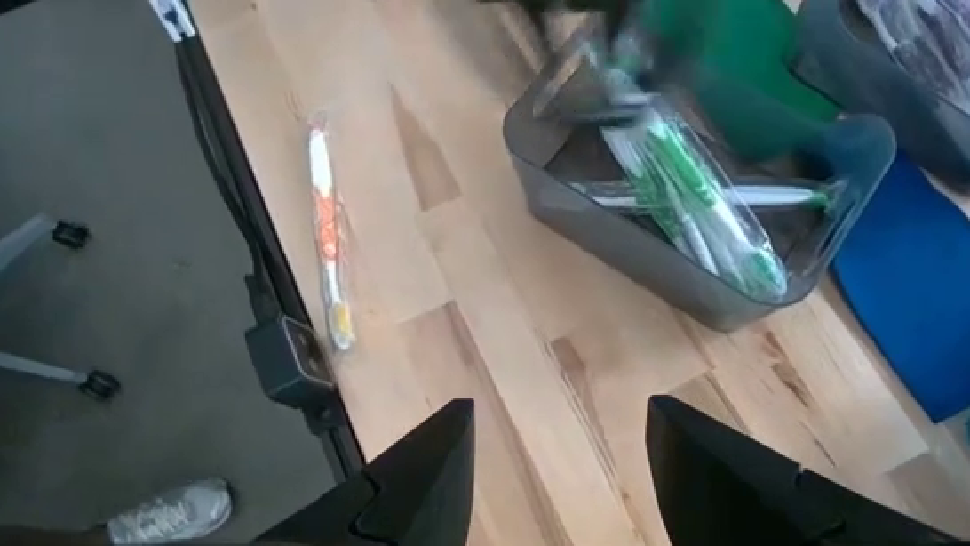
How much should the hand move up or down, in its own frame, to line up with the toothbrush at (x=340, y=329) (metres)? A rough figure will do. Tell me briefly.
Go 0.09 meters down.
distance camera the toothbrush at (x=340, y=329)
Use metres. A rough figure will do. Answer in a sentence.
The toothbrush at (x=340, y=329) has a depth from the camera of 0.39 meters.
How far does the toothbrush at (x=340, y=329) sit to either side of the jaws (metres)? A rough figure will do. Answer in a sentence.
Centering the tool tip on the toothbrush at (x=340, y=329) calls for a sideways translation of 0.13 meters left.
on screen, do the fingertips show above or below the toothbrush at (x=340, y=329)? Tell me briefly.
The fingertips appear below the toothbrush at (x=340, y=329) in the image.
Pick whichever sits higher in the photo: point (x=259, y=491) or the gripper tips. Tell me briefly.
The gripper tips are higher in the photo.
